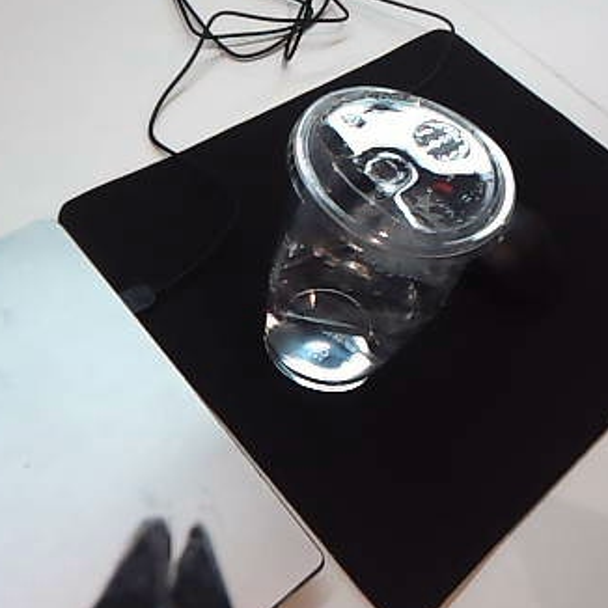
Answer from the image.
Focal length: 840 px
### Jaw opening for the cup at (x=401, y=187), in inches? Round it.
3 in or so.

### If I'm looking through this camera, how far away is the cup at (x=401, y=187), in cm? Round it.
That's 35 cm.

